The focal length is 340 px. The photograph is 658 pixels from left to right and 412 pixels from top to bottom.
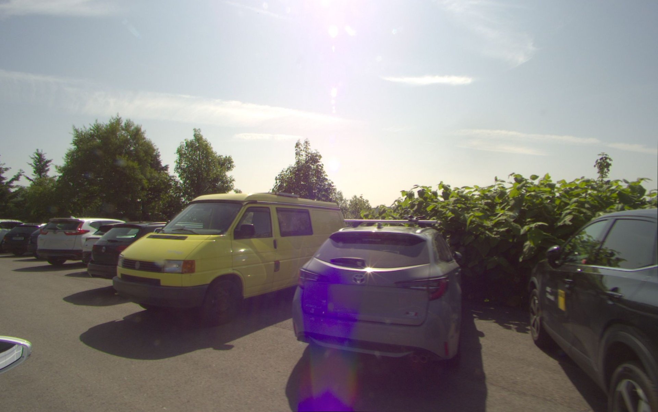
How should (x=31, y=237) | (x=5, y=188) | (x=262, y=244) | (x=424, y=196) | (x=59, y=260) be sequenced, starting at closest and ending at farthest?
(x=262, y=244), (x=424, y=196), (x=59, y=260), (x=31, y=237), (x=5, y=188)

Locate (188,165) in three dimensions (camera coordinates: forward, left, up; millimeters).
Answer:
(24353, 10203, 3250)

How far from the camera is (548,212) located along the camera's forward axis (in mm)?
6532

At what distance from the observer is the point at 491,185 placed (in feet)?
26.2

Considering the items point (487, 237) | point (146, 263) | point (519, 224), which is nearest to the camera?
point (146, 263)

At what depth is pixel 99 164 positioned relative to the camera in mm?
22612

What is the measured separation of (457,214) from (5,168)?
42.7 meters

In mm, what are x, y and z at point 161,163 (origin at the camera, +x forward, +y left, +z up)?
(27993, 13984, 3895)

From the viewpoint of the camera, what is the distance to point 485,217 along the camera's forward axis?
6709 millimetres

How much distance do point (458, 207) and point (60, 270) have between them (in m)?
11.3

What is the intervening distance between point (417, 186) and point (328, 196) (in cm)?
659

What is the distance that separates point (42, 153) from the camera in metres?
33.5

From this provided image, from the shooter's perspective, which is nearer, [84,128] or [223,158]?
[84,128]

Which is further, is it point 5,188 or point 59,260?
point 5,188

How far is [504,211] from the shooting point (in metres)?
7.35

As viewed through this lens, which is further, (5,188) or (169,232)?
(5,188)

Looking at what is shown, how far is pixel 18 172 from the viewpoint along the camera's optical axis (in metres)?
33.2

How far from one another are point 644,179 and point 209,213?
24.7ft

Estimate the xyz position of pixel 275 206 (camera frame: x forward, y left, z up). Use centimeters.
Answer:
(613, 98, 11)

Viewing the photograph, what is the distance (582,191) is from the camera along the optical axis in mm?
6049

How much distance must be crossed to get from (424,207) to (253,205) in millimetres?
4395

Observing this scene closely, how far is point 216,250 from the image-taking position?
4.80 m

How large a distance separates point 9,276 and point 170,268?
7714 mm
